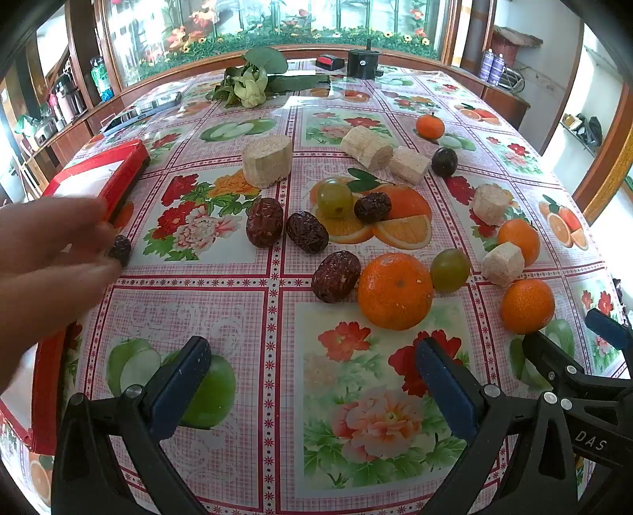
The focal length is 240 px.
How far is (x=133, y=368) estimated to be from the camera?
0.101m

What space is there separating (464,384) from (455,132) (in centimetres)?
30.7

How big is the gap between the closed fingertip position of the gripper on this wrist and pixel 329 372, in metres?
0.029

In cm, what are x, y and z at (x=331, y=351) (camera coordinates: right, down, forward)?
(0.9, 4.0, 11.1)

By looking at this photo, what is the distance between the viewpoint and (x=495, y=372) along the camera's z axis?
0.327 feet

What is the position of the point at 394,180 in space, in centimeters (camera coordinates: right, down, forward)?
(6.4, -7.0, 17.9)

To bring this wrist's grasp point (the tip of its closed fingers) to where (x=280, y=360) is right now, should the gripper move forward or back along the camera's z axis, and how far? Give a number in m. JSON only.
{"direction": "back", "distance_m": 0.022}

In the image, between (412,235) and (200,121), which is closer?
(412,235)

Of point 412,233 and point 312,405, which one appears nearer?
point 312,405

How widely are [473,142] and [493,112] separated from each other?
0.195 metres

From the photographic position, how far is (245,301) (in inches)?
4.89

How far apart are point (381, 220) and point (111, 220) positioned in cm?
22.1

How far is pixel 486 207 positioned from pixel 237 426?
213 mm

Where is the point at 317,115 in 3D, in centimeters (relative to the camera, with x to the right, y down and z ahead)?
(0.4, -17.5, 24.0)

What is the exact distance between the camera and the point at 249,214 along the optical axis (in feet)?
0.459

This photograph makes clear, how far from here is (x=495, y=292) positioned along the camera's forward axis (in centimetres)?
12.6

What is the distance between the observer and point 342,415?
95 mm

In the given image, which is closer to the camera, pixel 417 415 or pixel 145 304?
pixel 417 415

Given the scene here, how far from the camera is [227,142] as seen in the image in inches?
8.26

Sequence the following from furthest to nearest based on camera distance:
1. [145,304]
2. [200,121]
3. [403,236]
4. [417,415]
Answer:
[200,121], [403,236], [145,304], [417,415]

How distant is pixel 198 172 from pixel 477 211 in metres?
0.236

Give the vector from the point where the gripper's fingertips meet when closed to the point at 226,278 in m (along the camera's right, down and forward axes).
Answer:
(-0.049, -0.029, 0.000)

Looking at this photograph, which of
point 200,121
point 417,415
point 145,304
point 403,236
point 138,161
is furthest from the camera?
point 200,121

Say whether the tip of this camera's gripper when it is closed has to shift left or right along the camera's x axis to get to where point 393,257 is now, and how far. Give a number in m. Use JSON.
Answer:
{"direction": "right", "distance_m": 0.035}

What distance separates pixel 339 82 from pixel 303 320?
405 mm

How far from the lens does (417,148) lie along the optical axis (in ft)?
0.683

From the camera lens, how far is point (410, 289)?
96 mm
